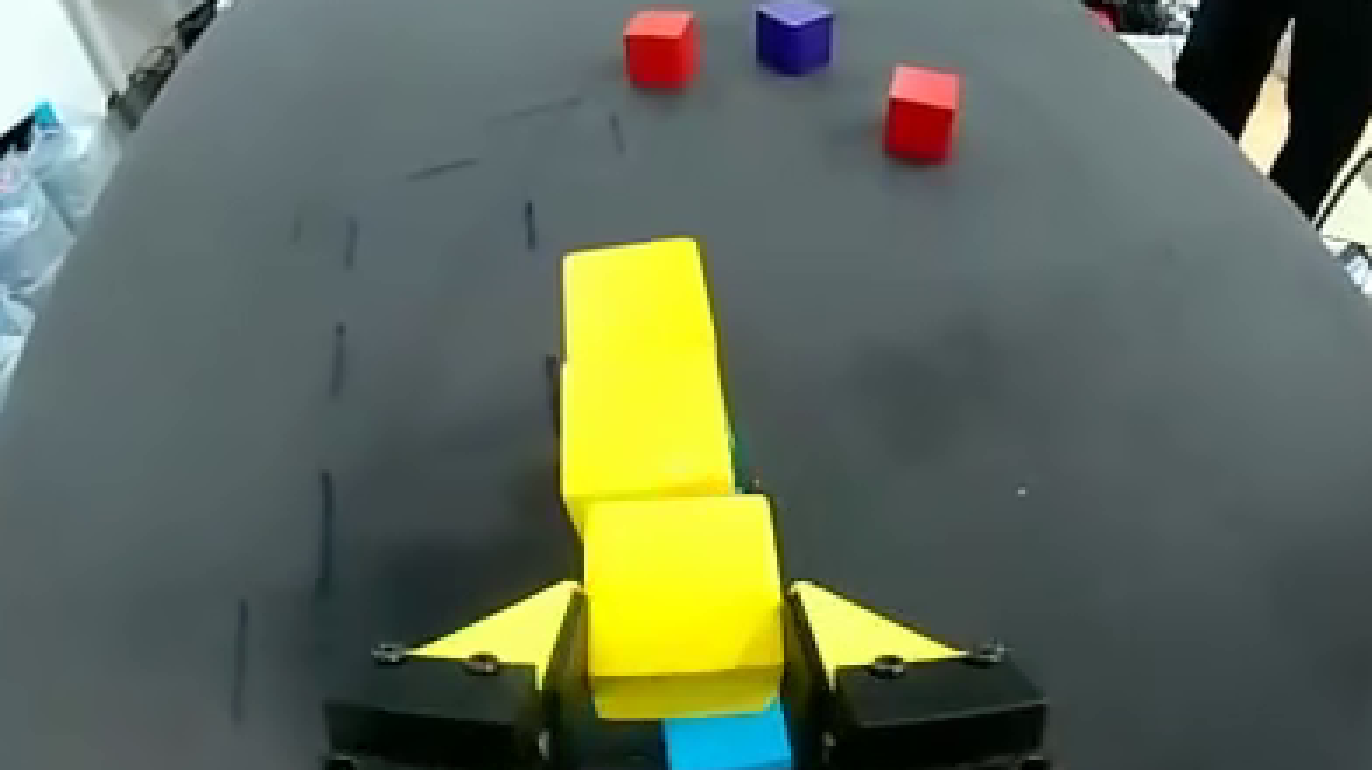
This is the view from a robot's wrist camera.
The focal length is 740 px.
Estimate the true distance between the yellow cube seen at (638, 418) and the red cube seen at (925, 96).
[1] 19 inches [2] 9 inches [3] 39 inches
[2] 9 inches
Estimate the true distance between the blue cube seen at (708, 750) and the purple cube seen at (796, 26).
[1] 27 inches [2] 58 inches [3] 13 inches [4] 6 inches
[3] 13 inches
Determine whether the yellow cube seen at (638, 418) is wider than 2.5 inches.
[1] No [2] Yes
[1] No
